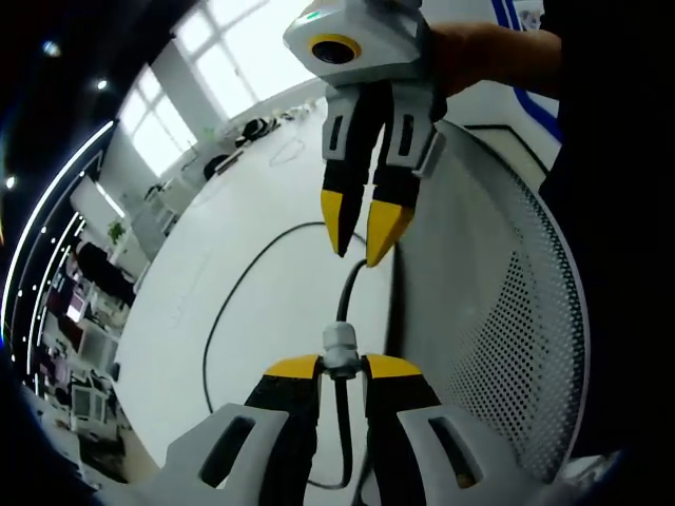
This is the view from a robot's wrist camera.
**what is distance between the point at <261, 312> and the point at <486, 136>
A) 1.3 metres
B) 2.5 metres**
B

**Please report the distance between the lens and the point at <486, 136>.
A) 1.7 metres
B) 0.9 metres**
A

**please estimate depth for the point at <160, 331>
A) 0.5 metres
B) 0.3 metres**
A

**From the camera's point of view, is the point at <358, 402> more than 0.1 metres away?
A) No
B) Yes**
B

